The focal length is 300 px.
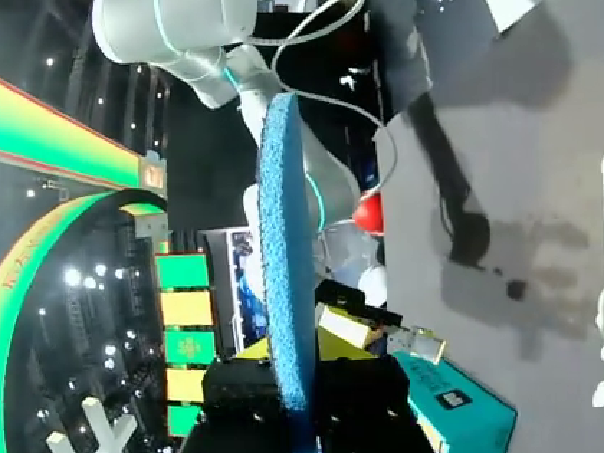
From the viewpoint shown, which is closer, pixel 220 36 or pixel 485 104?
pixel 220 36

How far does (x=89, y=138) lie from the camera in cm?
460.6

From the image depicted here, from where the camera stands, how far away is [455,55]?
56.06 inches

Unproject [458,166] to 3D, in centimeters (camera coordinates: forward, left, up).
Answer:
(52.2, -29.8, 11.5)

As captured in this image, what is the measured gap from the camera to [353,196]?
475 mm

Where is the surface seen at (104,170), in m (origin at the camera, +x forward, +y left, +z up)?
(5.126, 3.989, 1.081)

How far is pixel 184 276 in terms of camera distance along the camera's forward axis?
22.389 feet

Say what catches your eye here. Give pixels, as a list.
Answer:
- insole (288, 278)

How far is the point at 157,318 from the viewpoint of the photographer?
6805 millimetres

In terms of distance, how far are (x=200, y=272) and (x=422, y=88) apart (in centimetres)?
631.0

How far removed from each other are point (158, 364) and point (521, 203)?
27.674ft

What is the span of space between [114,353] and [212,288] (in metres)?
2.87

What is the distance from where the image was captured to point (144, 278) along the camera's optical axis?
681.4 cm

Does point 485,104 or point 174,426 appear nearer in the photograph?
point 485,104

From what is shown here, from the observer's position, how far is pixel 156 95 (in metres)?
6.95

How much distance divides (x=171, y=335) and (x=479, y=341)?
7610mm

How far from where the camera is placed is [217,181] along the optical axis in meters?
2.17
